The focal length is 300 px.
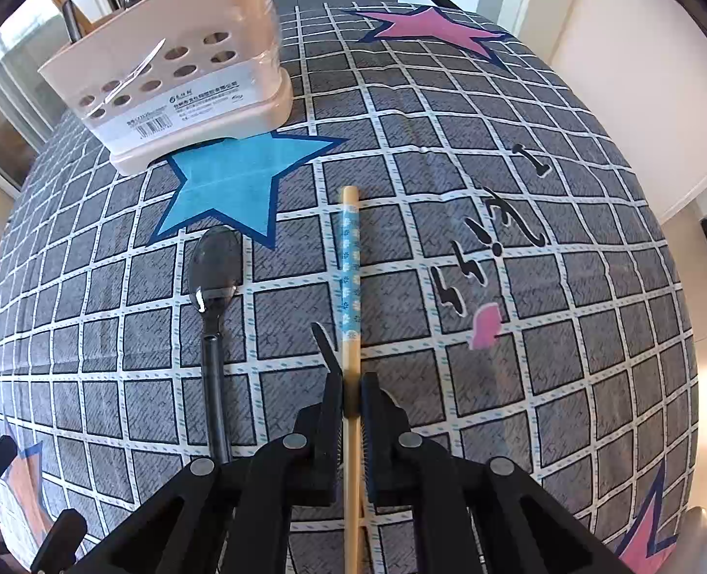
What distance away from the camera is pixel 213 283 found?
14.3 centimetres

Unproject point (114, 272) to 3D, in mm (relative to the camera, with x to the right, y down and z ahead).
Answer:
(-154, -13, 149)

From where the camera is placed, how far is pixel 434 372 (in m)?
0.126

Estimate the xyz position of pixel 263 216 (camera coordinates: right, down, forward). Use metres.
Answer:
(-0.049, -0.039, 0.156)

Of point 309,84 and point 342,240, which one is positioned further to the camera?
point 309,84

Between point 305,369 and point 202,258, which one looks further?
point 202,258

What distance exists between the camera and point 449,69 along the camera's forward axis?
0.706 feet

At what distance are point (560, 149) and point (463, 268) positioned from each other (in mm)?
154

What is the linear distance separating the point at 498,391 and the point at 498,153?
0.501 feet

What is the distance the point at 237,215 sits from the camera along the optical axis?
15.7 centimetres

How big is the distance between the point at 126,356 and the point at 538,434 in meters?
0.222

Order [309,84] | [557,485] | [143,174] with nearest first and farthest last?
[557,485]
[143,174]
[309,84]

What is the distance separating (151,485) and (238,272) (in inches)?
5.01

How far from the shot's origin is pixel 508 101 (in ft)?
0.652

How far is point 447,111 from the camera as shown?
18.6 centimetres

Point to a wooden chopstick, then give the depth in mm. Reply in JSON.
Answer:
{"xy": [350, 278], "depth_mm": 136}

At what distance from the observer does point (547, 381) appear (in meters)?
0.122

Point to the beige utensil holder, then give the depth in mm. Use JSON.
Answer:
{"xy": [177, 88], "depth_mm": 129}

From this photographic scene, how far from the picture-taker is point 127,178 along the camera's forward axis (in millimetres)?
178

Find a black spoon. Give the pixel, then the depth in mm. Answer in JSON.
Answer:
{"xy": [213, 317], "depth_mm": 136}
